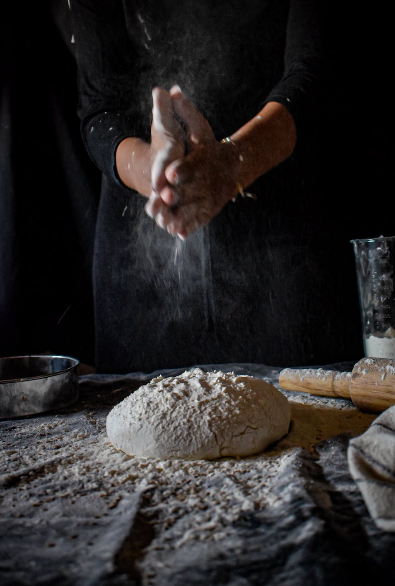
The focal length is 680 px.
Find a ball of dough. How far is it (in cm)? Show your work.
Pixel: (200, 417)
Endpoints: (107, 424), (290, 410)
Apparent size = √((290 - 107)² + (424 - 410)²) = 184 px
True size ≈ 21.5 cm
Depth = focal length × true size / apparent size = 680 × 21.5 / 184 = 79.5 cm
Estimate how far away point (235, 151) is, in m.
1.069
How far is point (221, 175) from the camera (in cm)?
105.6
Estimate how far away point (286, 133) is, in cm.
115.7
